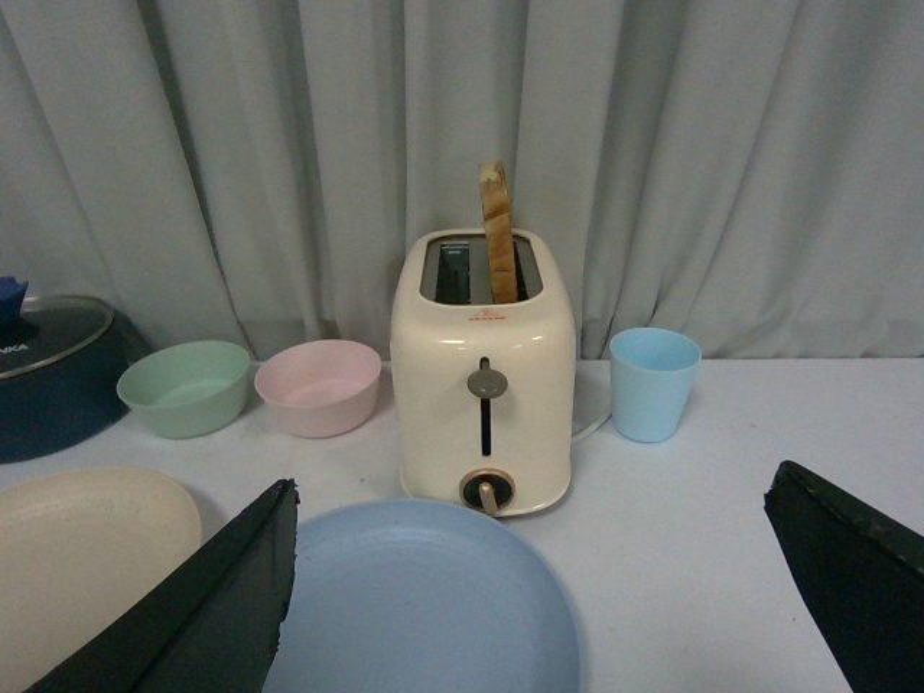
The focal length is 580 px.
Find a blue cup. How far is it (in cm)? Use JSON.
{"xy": [637, 376], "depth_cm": 47.5}
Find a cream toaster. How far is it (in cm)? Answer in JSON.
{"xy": [482, 368], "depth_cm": 35.3}
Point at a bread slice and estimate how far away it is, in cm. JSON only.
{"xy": [495, 198], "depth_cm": 40.2}
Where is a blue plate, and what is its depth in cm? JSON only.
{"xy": [419, 595], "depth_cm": 37.4}
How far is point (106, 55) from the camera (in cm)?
45.2
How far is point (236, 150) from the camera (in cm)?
50.5
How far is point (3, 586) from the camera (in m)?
0.388
